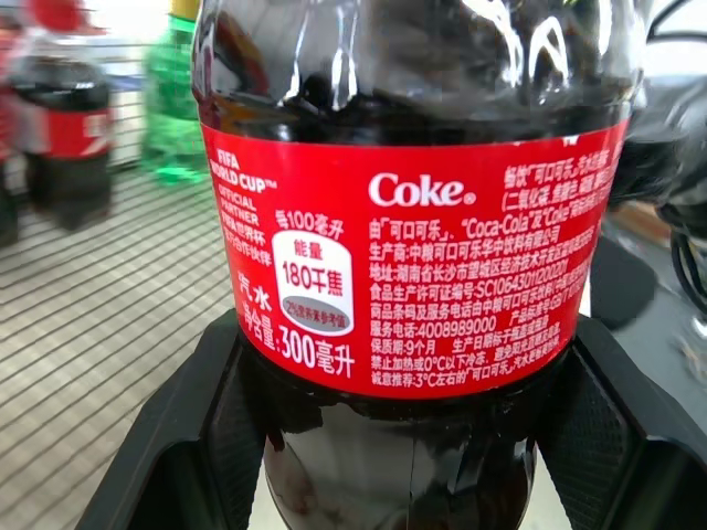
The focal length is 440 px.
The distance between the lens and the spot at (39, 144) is 27.3 cm.
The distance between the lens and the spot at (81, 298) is 28.8 cm.
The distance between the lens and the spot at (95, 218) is 33.5 cm.
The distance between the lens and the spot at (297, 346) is 6.0 cm.
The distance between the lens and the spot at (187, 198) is 40.7 cm.
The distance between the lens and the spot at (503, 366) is 6.0 cm.
